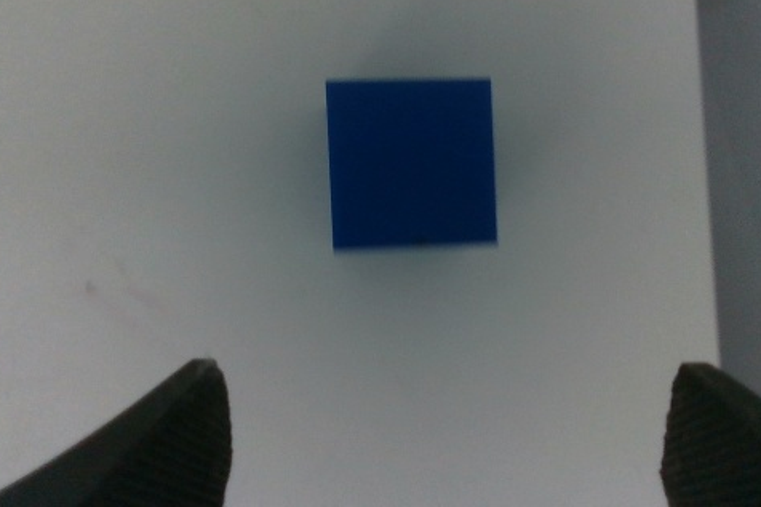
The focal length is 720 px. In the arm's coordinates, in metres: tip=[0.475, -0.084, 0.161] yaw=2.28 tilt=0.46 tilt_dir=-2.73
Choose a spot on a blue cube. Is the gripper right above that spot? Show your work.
Blue cube: at (411, 163)
Going straight down, the gripper lands at: (371, 344)
Error right in the picture ~ 0.008 m
Error up in the picture ~ 0.059 m
Picture right, in the arm's axes = (cos(yaw), sin(yaw)) = (cos(2.28), sin(2.28)) = (-0.651, 0.759)
Picture up, in the arm's axes = (-sin(yaw), cos(yaw)) = (-0.759, -0.651)
Move = error right * picture right + error up * picture up = 0.008 * (-0.651, 0.759) + 0.059 * (-0.759, -0.651) = (-0.050, -0.032) m
Target = tip + move = (0.475, -0.084) + (-0.050, -0.032) = (0.425, -0.116) m
Length of the move = sqrt((-0.050)**2 + (-0.032)**2) = 0.059 m
Lined up (within 0.02 m)? 0.059 >= 0.02, so no
